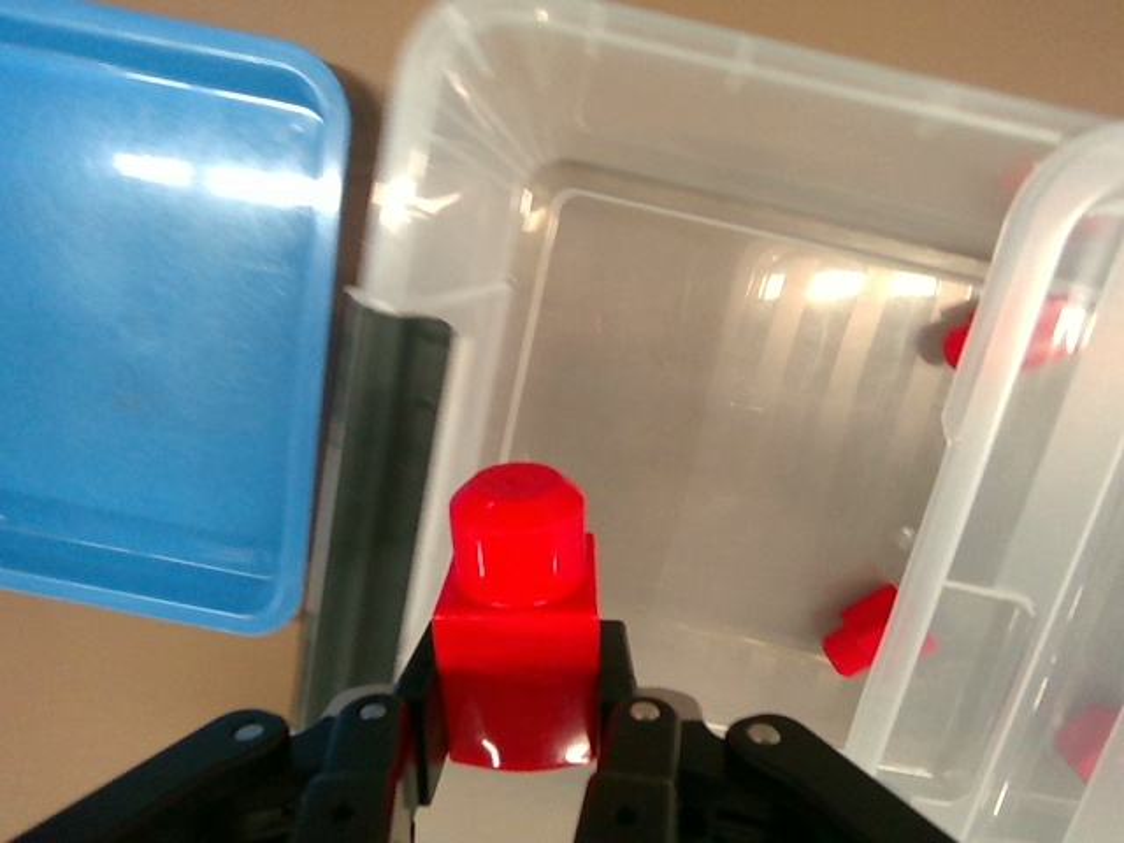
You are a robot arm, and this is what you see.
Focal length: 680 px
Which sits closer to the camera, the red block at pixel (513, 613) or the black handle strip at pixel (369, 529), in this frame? the red block
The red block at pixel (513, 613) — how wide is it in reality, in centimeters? 3.1 cm
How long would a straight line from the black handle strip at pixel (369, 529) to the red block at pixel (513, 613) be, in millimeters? 124 mm
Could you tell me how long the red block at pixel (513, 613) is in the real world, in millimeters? 61 mm
